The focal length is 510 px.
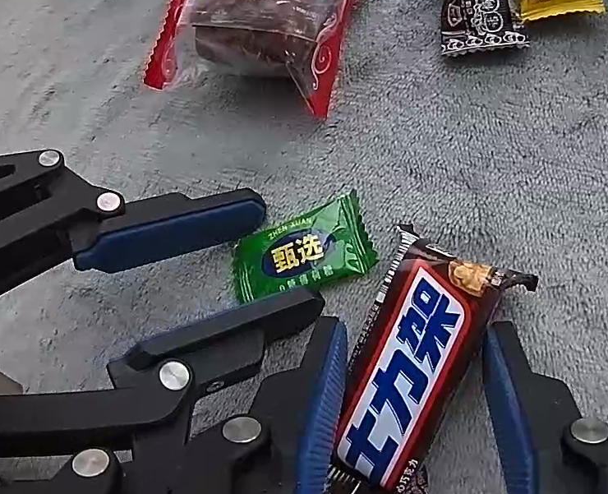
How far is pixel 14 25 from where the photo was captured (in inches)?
10.63

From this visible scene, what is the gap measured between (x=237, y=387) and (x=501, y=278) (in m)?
0.08

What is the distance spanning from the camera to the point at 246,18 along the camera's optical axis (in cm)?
14.3

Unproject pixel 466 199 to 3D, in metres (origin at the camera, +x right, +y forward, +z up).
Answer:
(0.044, 0.133, 0.013)

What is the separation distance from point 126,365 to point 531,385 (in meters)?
0.09

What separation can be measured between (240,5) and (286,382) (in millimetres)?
112

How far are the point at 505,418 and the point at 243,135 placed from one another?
12.3cm

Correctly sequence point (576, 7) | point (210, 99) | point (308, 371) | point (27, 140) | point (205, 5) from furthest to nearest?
point (27, 140) → point (210, 99) → point (205, 5) → point (576, 7) → point (308, 371)

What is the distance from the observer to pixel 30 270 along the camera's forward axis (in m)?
0.13

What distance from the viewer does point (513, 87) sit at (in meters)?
0.14

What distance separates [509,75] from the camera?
0.14m

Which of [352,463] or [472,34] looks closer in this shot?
[352,463]

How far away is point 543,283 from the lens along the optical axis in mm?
120

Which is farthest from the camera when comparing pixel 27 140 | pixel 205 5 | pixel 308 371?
pixel 27 140

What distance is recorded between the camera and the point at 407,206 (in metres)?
0.14

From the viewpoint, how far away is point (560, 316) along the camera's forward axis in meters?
0.12

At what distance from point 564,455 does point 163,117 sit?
17.2cm

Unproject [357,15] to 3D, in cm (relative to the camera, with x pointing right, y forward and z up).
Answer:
(1.6, 16.3, 8.0)

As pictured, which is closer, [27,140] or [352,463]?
[352,463]

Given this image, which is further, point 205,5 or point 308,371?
point 205,5

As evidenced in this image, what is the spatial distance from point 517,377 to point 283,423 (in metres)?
0.04

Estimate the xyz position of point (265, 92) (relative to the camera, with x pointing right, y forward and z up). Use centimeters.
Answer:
(-1.4, 16.9, 5.2)

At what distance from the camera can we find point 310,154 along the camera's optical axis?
0.16 meters
